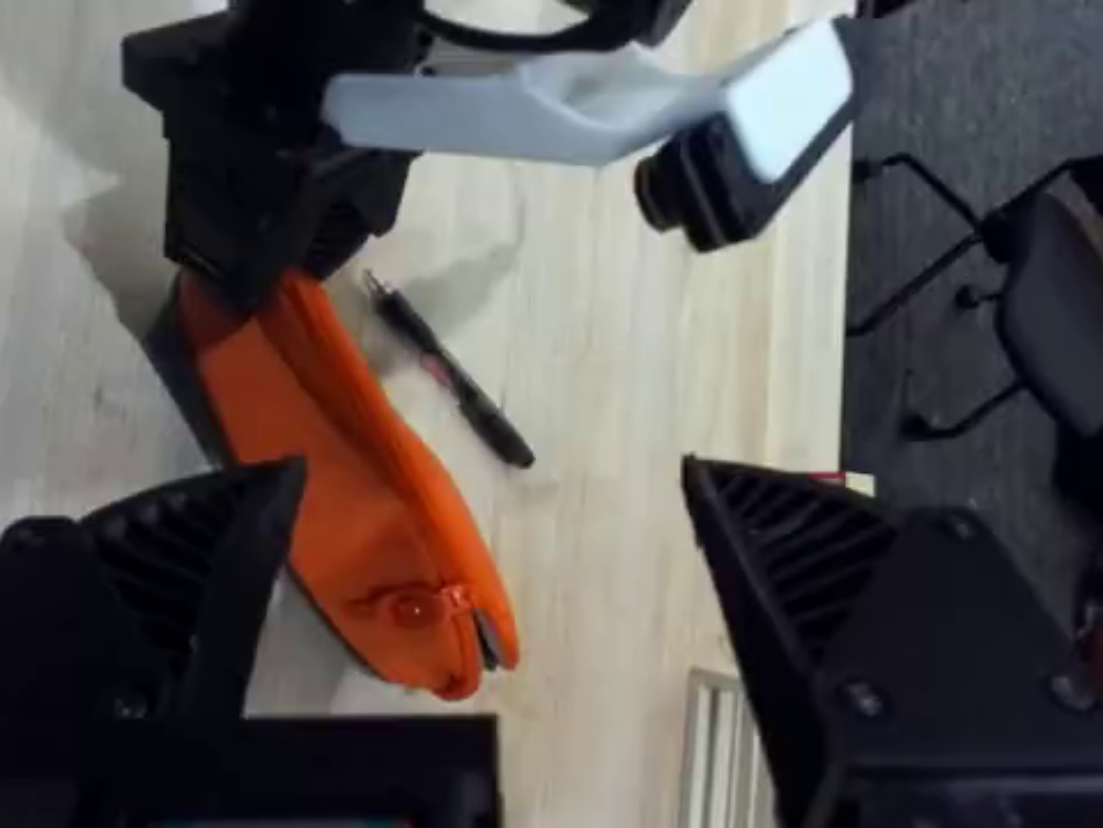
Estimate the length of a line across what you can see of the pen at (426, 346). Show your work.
Actual size: about 14.1 cm
Edge pixels: (365, 273), (527, 467)
Size in the image = sqrt((527 - 365)^2 + (467 - 273)^2) = 253 px
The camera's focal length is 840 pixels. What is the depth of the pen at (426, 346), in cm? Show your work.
Distance from the camera = focal length * actual size / size in the image = 840 * 14.1 / 253 = 46.8 cm
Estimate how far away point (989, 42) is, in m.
2.681
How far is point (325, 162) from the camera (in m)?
0.248
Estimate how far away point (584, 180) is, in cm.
53.0
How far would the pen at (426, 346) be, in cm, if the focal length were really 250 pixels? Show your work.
Distance from the camera = focal length * actual size / size in the image = 250 * 14.1 / 253 = 13.9 cm
